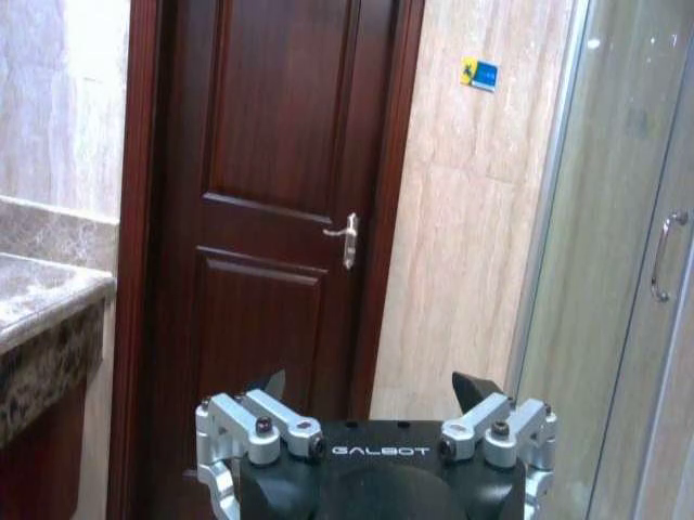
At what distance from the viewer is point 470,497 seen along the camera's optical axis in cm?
11.2

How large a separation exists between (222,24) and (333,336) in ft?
2.62

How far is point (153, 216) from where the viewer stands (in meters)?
1.01

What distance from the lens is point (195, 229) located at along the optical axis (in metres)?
1.09

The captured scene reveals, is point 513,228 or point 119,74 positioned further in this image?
point 513,228

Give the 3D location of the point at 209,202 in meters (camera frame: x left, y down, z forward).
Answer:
(0.443, -0.146, 1.092)

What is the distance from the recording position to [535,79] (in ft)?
3.71

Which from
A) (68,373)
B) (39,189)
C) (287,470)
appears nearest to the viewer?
(287,470)

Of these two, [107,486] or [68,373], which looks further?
[107,486]

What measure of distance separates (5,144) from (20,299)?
405 mm

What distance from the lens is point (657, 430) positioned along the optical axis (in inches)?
30.77

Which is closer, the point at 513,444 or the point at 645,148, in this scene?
the point at 513,444

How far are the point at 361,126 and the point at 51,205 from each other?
0.89m

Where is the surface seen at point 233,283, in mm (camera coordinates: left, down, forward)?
(380, 44, 1125)

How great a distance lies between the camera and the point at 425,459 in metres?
0.12

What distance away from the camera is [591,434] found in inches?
35.53

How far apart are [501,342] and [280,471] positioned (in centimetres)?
120.8

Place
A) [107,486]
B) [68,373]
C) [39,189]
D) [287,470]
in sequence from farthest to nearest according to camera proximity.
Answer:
1. [107,486]
2. [39,189]
3. [68,373]
4. [287,470]

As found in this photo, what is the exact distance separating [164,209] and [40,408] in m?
0.48

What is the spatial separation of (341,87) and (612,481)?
1081 mm

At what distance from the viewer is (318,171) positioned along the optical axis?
1.14 meters

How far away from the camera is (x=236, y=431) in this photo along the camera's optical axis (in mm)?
135

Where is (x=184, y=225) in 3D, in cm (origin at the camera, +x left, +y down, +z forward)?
(51.7, -9.0, 108.5)
